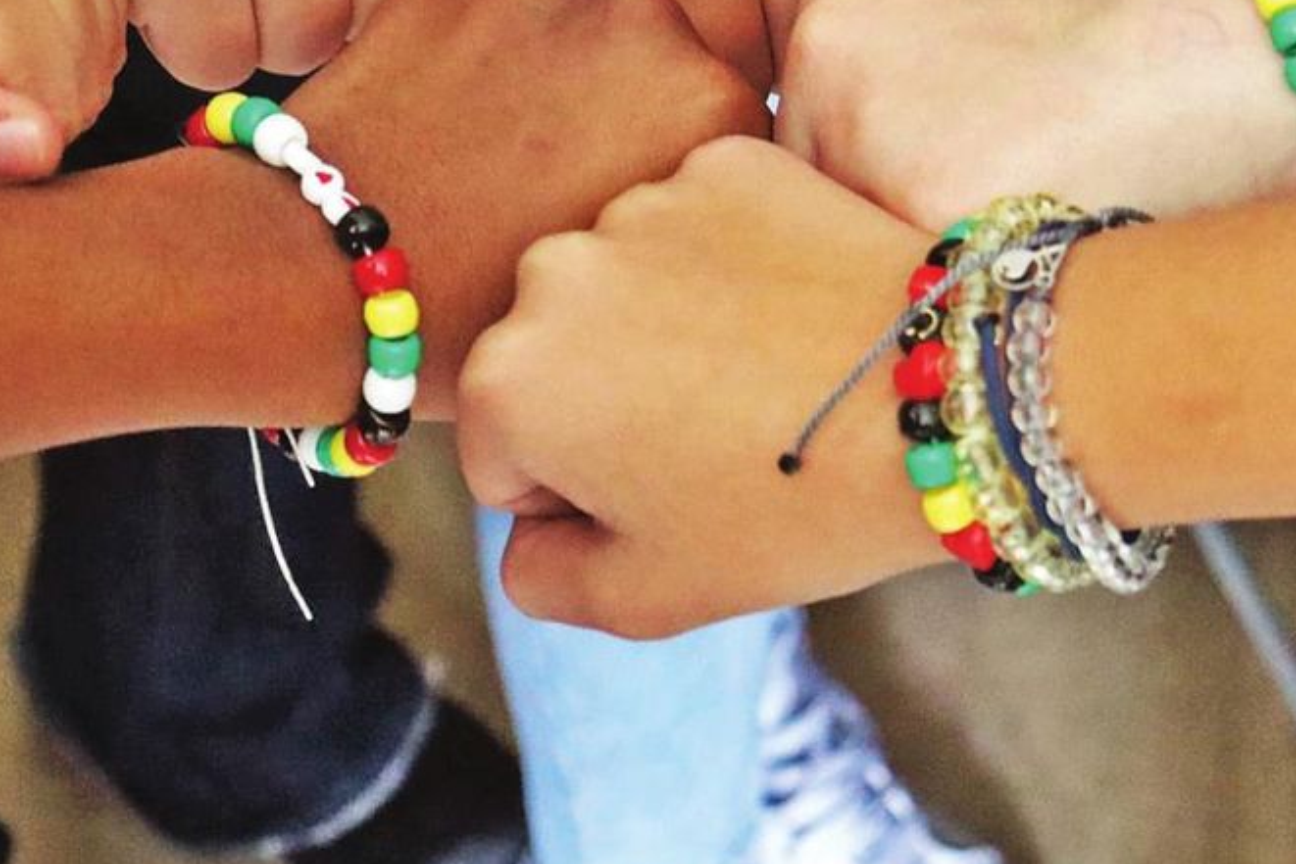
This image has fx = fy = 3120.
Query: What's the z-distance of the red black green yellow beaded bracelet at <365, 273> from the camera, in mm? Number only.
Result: 485
